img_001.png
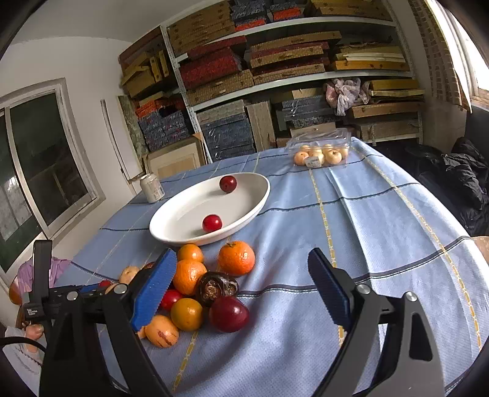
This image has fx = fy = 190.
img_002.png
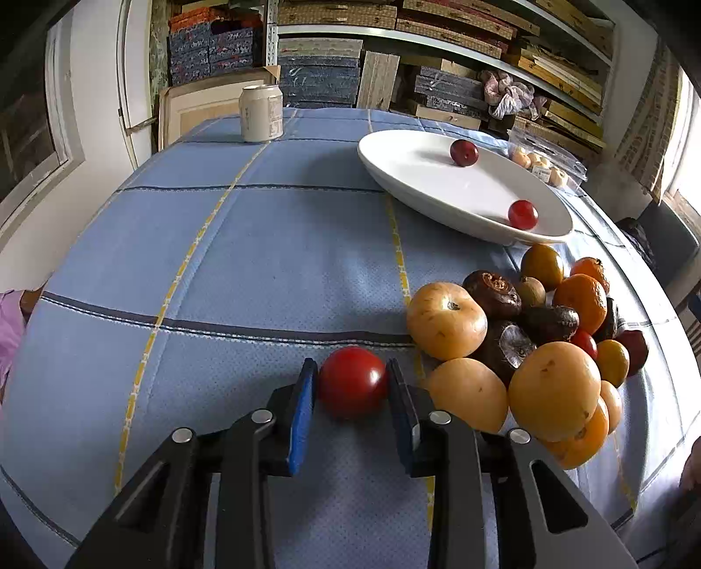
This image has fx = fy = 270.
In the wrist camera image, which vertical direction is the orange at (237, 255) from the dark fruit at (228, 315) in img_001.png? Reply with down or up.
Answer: Up
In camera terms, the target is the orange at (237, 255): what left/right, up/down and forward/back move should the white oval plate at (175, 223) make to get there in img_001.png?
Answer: Right 136 mm, down 15 mm and back 170 mm
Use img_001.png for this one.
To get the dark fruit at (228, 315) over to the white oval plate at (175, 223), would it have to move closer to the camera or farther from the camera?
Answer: Farther
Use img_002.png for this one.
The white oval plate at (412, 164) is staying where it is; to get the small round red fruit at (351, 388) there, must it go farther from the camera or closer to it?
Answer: Farther
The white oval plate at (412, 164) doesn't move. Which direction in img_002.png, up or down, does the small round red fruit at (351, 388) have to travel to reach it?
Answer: Up
